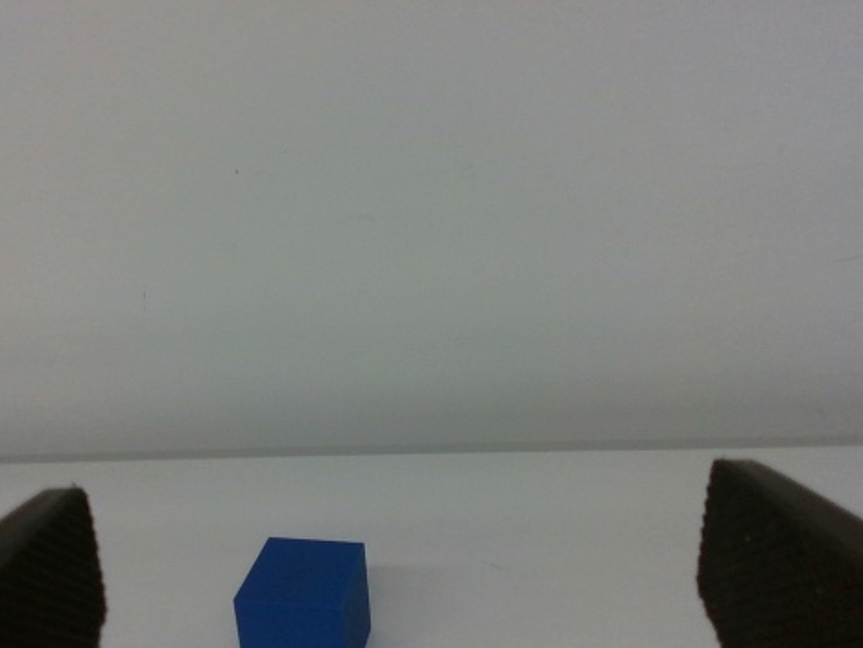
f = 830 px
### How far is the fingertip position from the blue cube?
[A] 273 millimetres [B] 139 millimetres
[A] 273 millimetres

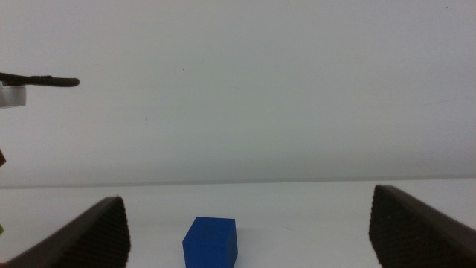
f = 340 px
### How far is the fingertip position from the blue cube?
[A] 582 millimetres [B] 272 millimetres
[B] 272 millimetres

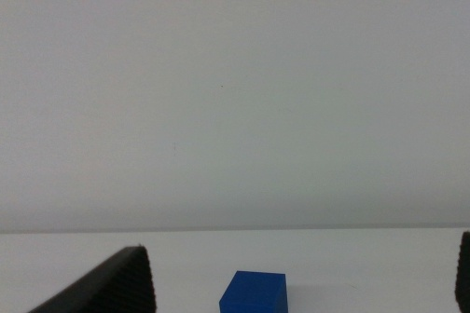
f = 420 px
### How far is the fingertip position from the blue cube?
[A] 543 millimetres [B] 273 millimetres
[B] 273 millimetres

